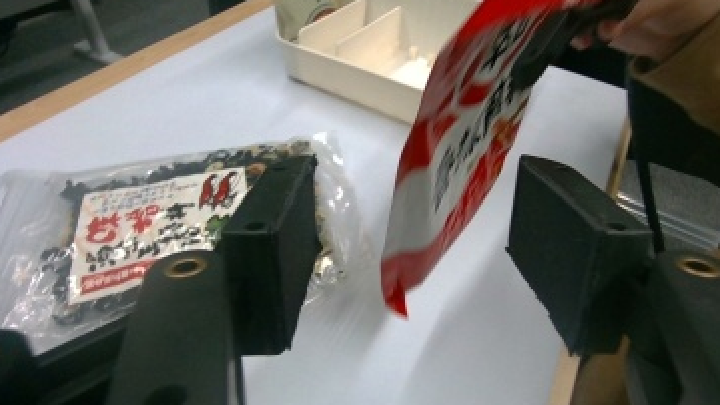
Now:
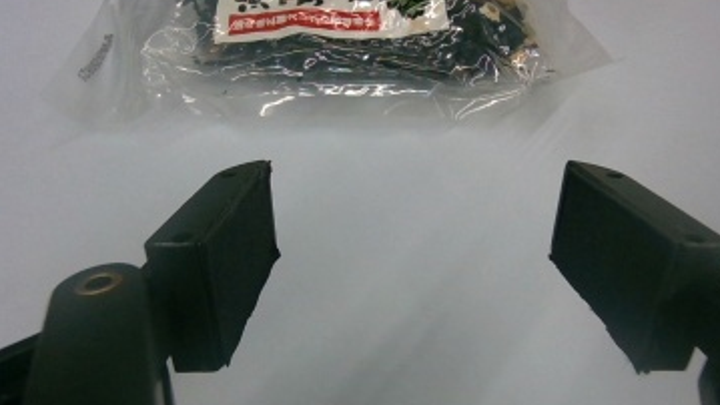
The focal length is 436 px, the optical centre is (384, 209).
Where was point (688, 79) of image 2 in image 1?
[452, 247]
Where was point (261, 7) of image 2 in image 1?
[109, 263]
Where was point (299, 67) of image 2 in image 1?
hidden
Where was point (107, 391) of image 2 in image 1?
on the gripper
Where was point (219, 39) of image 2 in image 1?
[73, 300]
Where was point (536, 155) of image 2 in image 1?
[337, 341]
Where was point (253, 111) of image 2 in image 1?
hidden
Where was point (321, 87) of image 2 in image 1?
hidden
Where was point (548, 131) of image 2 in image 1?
[347, 317]
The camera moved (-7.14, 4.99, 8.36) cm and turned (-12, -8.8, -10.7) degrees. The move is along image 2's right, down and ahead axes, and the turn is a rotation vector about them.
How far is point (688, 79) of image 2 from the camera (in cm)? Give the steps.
Same point in image 1: (452, 247)
Lens distortion: small
Without the rotation = (452, 247) rotated by (12, 8.8, 10.7) degrees = (523, 174)
Disparity in x = 523 - 688 = -165 px
Pixels from centre = 523 - 384 = 139 px
Depth = (focal length * move right - pixels from centre * move ahead) / disparity = (436 * (-7.14) - 139 * 8.36) / (-165) = (-3113.04 - 1162.04) / (-165) = -4275.08 / (-165) = 25.9 cm
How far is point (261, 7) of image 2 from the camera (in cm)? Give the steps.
Same point in image 1: (109, 263)
Lens distortion: small
Without the rotation = (109, 263) rotated by (12, 8.8, 10.7) degrees = (197, 129)
Disparity in y = 129 - 7 = 122 px
Pixels from centre = 129 - 209 = -80 px
Depth = (focal length * move down - pixels from centre * move ahead) / disparity = (436 * 4.99 - (-80) * 8.36) / 122 = (2175.64 - (-668.8)) / 122 = 2844.44 / 122 = 23.3 cm
